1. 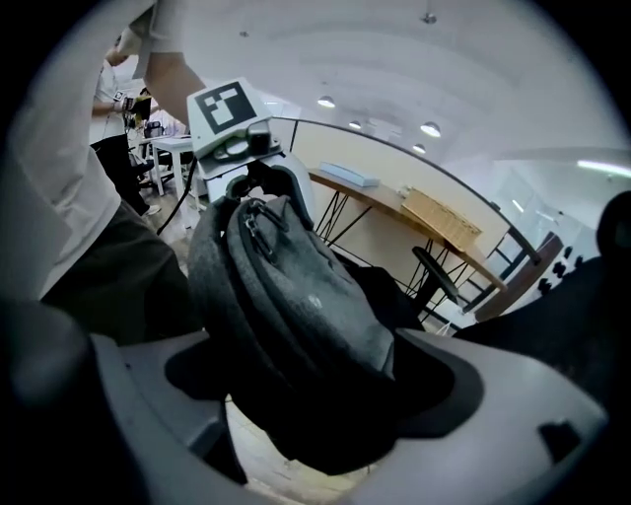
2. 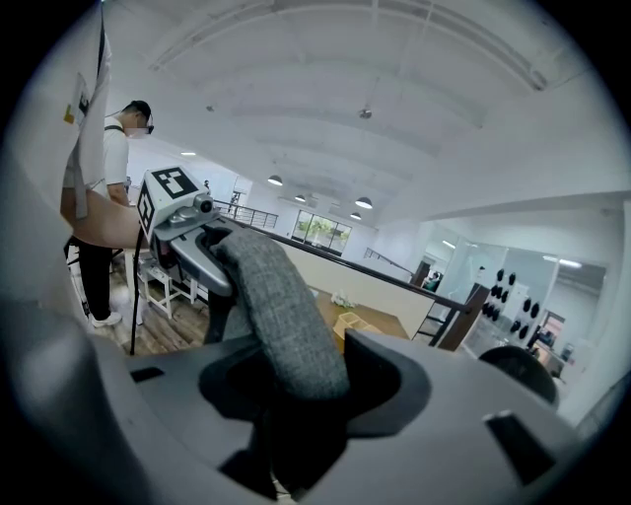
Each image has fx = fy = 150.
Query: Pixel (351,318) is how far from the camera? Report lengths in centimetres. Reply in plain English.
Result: 78.9cm, roughly.
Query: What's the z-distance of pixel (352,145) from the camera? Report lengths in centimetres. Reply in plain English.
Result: 327.9cm, roughly.
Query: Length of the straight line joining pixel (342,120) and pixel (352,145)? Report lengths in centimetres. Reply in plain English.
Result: It comes to 81.8cm.
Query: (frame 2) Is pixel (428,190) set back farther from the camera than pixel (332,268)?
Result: Yes.
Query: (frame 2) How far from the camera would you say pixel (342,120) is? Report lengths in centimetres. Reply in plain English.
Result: Roughly 255.0cm from the viewpoint.
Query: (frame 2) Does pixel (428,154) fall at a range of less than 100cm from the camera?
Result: No.
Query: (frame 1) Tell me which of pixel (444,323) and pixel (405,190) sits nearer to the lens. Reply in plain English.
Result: Pretty sure it's pixel (405,190).
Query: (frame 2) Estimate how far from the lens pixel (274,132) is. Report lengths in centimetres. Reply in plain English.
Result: Maybe 349.2cm.
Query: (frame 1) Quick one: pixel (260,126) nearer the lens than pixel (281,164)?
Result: Yes.
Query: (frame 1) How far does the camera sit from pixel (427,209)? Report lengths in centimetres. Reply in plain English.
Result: Depth: 47.1cm.
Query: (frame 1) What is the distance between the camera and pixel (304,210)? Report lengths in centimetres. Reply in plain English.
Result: Pixel (304,210) sits about 17.6cm away.
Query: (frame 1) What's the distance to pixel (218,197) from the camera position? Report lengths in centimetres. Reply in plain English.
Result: Approximately 13.4cm.
